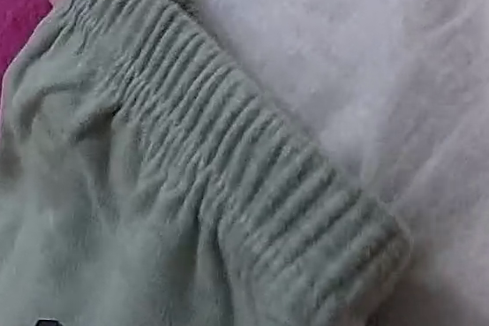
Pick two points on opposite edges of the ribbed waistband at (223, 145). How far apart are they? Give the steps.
Actual size ≈ 2.4 cm
Endpoints: (178, 187), (270, 102)
Size in the image = √((270 − 178)² + (187 − 102)²) = 125 px
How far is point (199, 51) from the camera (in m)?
0.111
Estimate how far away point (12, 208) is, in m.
0.178
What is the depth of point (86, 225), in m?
0.131
